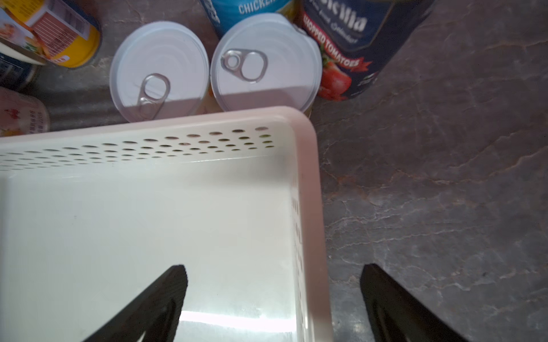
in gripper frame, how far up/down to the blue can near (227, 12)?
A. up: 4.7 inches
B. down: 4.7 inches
A
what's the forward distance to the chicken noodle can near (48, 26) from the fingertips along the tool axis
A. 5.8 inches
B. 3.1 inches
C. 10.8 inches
A
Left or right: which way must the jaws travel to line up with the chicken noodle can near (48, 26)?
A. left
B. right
A
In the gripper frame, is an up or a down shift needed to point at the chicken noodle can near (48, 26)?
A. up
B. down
A
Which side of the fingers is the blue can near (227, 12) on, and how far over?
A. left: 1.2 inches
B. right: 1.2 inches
A
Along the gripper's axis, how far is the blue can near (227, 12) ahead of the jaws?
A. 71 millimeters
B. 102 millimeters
B
